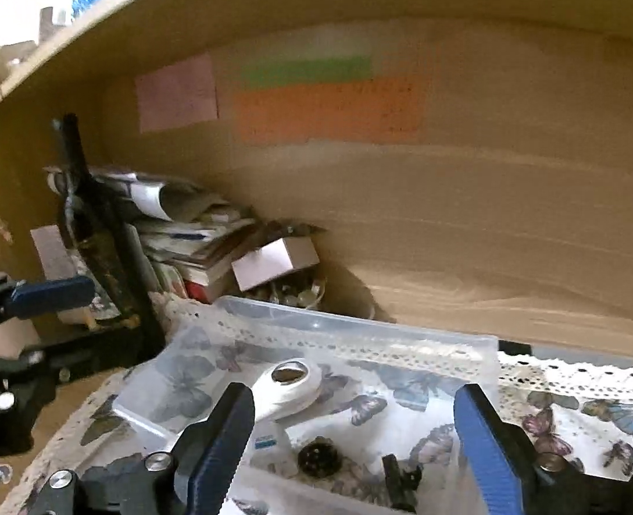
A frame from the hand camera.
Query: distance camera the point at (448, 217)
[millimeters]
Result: 347 mm
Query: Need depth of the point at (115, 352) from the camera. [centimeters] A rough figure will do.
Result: 13 cm
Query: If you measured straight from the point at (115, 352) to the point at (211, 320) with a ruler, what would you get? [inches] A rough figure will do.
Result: 10 in
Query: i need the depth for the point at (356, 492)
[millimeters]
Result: 216 mm
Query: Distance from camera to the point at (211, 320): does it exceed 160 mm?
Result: yep
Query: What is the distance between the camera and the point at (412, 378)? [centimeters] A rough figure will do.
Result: 32 cm
